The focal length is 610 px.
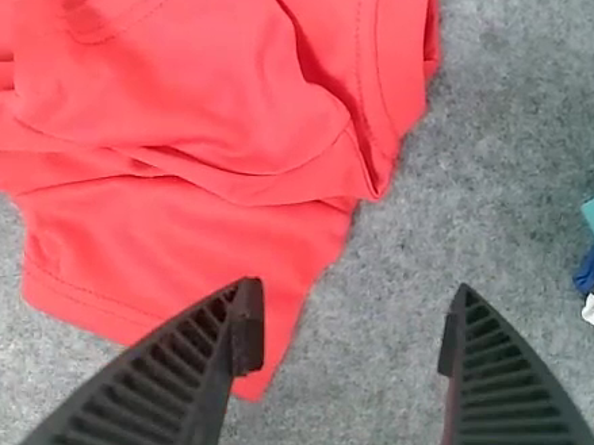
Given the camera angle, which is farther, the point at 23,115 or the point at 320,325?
the point at 320,325

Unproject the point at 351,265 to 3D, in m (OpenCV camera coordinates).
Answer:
(0.023, 0.018, 0.259)

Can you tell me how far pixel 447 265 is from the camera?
261 millimetres

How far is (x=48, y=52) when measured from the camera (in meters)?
0.228

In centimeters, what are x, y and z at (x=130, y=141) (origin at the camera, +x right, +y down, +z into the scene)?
(-6.3, -3.1, 22.9)

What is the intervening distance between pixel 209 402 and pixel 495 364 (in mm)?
49

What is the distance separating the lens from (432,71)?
0.243 meters

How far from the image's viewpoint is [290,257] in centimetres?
25.1

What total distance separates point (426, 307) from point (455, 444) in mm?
179

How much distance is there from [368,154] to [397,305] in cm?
6.9

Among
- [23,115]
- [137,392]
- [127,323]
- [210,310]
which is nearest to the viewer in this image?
[137,392]

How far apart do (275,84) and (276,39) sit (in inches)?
0.65

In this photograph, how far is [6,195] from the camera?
246mm

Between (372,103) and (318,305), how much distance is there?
3.53 inches

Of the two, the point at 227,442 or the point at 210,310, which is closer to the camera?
the point at 210,310

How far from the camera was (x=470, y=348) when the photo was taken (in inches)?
4.29

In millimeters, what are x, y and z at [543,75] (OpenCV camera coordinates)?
(102, -61, 250)

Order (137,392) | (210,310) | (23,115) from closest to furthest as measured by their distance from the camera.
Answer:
(137,392), (210,310), (23,115)

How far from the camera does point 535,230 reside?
0.856 ft

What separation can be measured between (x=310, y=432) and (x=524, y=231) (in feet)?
0.415

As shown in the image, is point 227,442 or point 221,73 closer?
point 221,73

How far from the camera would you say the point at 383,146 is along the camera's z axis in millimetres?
233

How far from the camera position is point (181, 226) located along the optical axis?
24.6cm
